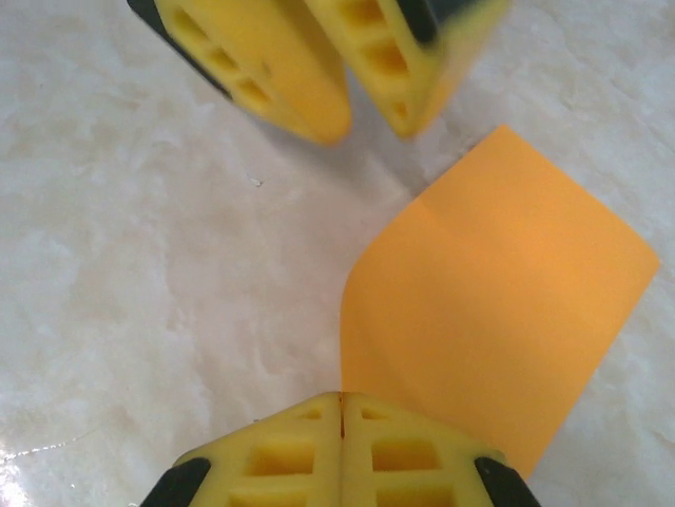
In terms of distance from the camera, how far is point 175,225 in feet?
0.526

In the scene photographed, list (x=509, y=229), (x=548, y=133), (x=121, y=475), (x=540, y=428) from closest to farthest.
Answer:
(x=121, y=475) < (x=540, y=428) < (x=509, y=229) < (x=548, y=133)

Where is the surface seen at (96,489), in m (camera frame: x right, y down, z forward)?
(-0.072, 0.069, 0.122)

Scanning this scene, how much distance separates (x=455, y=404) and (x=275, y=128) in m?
0.137

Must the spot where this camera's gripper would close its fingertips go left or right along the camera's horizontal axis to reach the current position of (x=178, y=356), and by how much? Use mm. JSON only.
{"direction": "left", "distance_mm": 55}

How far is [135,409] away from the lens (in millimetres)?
132

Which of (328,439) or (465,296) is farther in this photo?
(465,296)

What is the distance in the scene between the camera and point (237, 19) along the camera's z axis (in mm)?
104

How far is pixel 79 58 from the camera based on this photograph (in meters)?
0.185

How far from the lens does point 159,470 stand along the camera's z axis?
12.7 cm

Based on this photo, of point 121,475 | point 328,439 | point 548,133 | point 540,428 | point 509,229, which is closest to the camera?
point 328,439

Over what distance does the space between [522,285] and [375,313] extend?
0.063 meters

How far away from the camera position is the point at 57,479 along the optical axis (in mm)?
121

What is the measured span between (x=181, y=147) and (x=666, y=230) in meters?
0.232

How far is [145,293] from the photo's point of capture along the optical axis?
0.148m

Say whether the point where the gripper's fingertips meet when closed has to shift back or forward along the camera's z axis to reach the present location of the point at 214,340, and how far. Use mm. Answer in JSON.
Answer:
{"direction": "forward", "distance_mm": 52}

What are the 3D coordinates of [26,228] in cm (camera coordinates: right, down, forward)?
(-11.3, -1.1, 15.0)

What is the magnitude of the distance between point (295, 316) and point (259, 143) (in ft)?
0.262

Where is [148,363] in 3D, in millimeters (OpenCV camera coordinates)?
(-64, 35, 138)

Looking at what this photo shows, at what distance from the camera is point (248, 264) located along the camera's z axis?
0.521 ft

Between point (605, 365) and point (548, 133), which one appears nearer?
point (605, 365)

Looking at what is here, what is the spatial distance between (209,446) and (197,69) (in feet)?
0.340

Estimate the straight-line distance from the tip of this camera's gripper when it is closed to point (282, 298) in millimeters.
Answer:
69

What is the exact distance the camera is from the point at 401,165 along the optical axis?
0.627ft

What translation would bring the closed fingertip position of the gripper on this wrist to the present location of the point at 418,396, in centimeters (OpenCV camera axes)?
(2.8, 1.4, 5.3)

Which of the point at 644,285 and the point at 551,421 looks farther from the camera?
the point at 644,285

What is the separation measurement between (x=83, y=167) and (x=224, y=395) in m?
0.107
